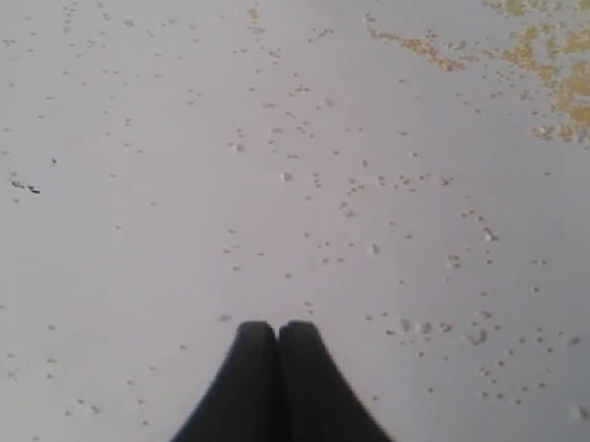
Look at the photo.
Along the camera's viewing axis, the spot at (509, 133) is 0.321m out.
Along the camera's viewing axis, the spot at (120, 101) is 0.322m out.
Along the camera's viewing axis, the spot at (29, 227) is 0.295m out.
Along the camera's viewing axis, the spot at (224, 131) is 0.317m out.
